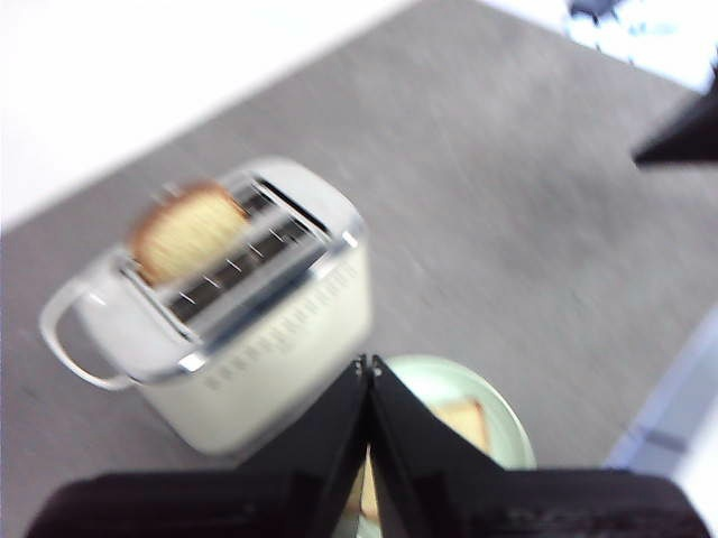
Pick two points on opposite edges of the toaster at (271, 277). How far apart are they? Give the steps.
Real span ≈ 23.9 cm
Edges: (136, 387), (356, 209)
Span in the image = sqrt((356 - 136)^2 + (387 - 209)^2) = 283 px
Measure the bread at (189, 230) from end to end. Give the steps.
Real span ≈ 9.8 cm
Edges: (139, 264), (234, 200)
Span in the image = sqrt((234 - 139)^2 + (264 - 200)^2) = 115 px
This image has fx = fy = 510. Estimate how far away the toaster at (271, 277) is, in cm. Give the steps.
Distance from the camera = focal length * real span / span in the image = 510 * 23.9 / 283 = 43.1 cm
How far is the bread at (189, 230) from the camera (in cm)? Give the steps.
Distance from the camera = focal length * real span / span in the image = 510 * 9.8 / 115 = 43.5 cm
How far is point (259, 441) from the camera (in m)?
0.539
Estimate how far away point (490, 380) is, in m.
0.561
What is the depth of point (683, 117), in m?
0.320
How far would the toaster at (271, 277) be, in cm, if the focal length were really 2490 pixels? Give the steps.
Distance from the camera = focal length * real span / span in the image = 2490 * 23.9 / 283 = 210.3 cm
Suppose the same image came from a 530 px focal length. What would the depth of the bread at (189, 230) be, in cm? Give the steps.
Distance from the camera = focal length * real span / span in the image = 530 * 9.8 / 115 = 45.2 cm
